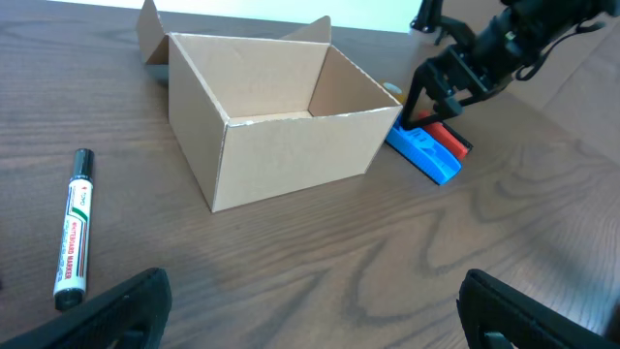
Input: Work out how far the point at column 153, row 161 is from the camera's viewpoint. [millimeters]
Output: 300 millimeters.
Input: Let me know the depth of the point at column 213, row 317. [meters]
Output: 0.219 meters.
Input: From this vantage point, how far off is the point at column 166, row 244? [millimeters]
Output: 245 millimeters.
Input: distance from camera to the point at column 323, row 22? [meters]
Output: 0.417 meters.
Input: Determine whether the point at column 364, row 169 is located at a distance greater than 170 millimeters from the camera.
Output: Yep.
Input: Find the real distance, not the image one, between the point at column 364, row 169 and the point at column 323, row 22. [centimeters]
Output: 20.5 centimeters.
